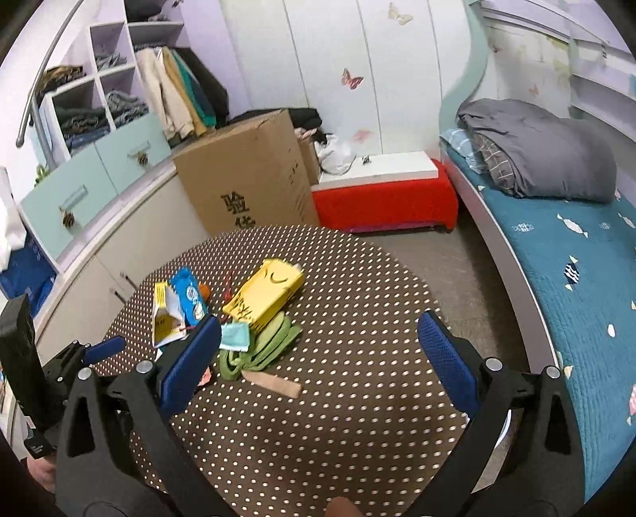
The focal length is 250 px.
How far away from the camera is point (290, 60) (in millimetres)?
1106

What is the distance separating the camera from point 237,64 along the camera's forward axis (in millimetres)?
1121

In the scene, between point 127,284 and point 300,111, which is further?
point 300,111

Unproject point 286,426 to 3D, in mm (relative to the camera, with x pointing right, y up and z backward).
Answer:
(-31, -170, -183)

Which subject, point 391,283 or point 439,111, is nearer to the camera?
point 391,283

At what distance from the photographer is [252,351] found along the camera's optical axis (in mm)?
237

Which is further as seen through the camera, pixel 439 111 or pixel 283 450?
pixel 439 111

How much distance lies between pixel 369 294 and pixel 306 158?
1.05m

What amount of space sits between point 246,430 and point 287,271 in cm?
18.4

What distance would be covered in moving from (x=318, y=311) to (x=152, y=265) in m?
0.79

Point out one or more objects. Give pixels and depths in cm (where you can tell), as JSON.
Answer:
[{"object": "red bench", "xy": [382, 199], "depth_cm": 124.2}, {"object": "teal cover", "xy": [576, 259]}, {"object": "table", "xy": [358, 418], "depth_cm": 17.8}, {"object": "green wrapper", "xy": [258, 350], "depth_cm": 24.0}]

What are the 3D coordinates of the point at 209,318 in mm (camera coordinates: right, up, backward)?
(-50, -33, -99)

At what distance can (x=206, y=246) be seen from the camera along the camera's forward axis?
17.92 inches

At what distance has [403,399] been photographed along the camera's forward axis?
0.592 feet

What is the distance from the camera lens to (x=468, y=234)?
1.27 m

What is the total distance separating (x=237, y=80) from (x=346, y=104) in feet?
2.21

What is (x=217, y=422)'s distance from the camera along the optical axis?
19.2 cm

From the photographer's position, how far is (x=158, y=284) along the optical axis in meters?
0.31
